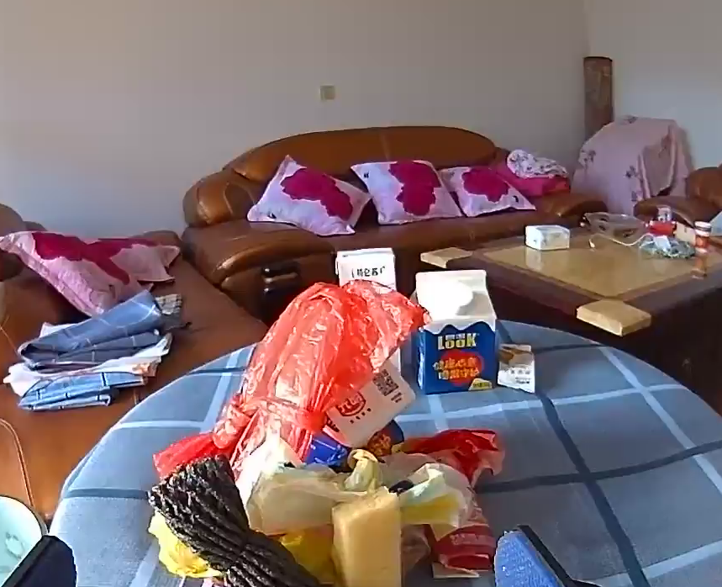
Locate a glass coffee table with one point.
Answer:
[606,275]

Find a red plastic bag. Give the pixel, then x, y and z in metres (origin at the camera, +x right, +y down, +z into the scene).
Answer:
[328,343], at (-0.019, 0.028, 0.295)

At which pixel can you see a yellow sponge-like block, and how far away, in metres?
(366, 560), 0.221 metres

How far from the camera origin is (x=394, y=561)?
0.744 ft

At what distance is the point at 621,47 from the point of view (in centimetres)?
372.2

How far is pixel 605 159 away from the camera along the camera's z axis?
346.9 centimetres

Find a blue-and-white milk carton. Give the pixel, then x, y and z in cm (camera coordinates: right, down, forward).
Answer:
(455,343), at (8.8, 4.4, 47.9)

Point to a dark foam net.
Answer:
(252, 560)

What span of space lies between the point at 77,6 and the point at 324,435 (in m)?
2.878

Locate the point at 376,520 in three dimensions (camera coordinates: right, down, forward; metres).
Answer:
(0.009, 0.101, 0.219)

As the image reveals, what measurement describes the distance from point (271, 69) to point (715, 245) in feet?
7.934

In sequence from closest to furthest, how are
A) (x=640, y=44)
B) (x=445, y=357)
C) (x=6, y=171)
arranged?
(x=445, y=357) < (x=6, y=171) < (x=640, y=44)

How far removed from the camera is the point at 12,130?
2.144 meters

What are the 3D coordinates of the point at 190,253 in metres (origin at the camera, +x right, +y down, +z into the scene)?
(-0.780, -0.200, 2.322)

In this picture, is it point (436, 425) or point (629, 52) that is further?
point (629, 52)

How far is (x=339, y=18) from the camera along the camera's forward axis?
2.900 metres

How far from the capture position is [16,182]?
2.211 metres

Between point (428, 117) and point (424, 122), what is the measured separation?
45 mm

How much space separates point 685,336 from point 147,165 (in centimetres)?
252.7

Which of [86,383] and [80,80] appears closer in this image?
[86,383]

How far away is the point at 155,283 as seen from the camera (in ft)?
6.106

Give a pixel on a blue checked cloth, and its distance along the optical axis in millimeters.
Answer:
(581, 444), 393 millimeters

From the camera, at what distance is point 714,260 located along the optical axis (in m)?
1.645
